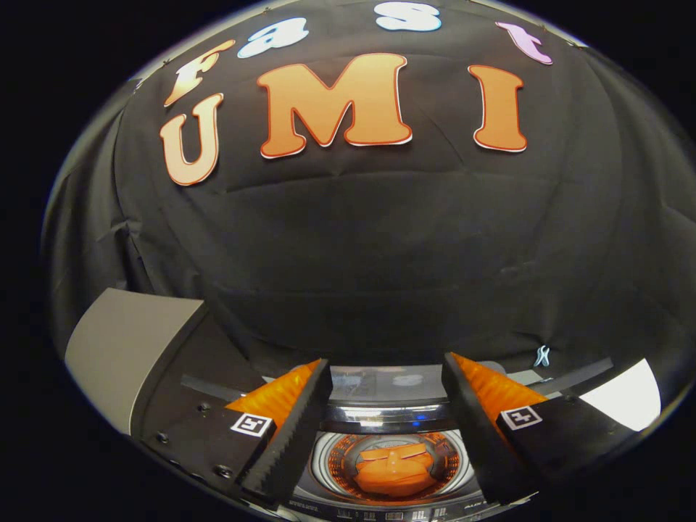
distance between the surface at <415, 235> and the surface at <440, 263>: 12.7 cm
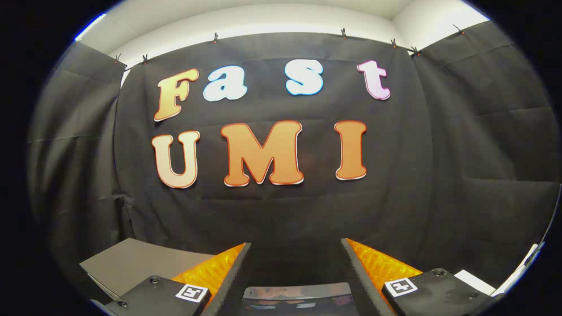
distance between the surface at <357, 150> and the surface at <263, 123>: 47.8 cm
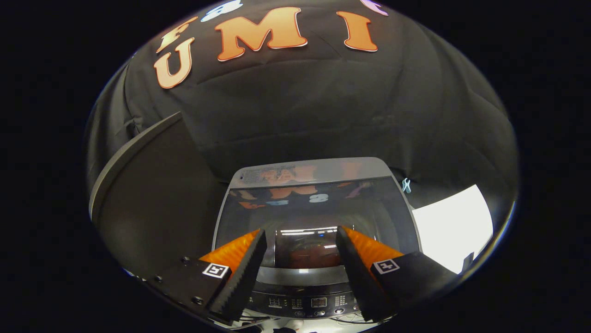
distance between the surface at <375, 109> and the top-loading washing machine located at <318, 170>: 57.1 cm
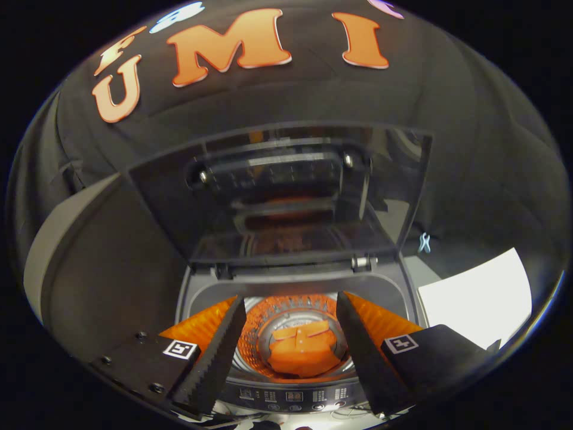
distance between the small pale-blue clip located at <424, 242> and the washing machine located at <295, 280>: 116.8 cm
